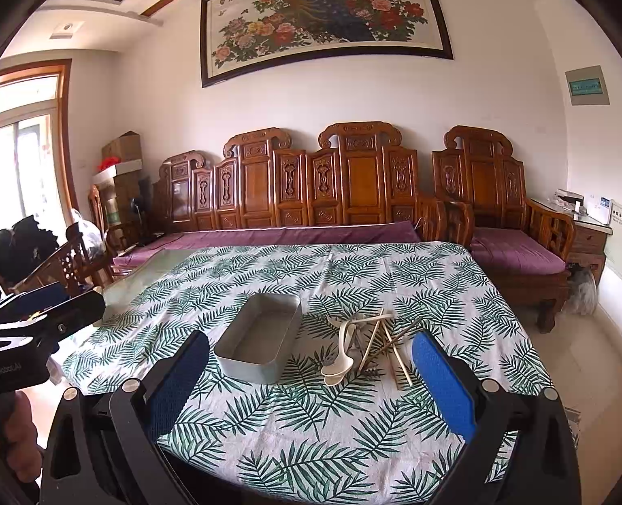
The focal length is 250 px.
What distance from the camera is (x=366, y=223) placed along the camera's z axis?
59.42 inches

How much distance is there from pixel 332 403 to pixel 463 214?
93.1 cm

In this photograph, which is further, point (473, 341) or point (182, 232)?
point (182, 232)

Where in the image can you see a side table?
(588,230)

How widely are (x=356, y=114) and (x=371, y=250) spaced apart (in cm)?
103.8

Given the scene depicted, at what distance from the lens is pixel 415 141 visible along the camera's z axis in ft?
4.498

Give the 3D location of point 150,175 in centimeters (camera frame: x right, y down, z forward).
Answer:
(-147.7, -72.6, 188.4)

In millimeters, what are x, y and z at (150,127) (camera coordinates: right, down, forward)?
(-1456, -1163, 1719)

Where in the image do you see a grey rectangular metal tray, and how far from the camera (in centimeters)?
[259, 339], 48.7 centimeters

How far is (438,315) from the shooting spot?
494 mm

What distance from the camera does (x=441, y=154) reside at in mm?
1319

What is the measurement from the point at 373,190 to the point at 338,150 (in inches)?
13.15

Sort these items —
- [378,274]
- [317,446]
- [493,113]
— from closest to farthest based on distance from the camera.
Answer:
[317,446], [378,274], [493,113]

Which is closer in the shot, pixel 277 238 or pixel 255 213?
pixel 277 238

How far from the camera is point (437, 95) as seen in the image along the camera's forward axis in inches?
48.04

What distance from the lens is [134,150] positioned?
5.698 feet

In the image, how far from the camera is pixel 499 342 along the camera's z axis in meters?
0.377

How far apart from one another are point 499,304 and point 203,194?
1.905m

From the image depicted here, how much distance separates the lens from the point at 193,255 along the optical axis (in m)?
0.985
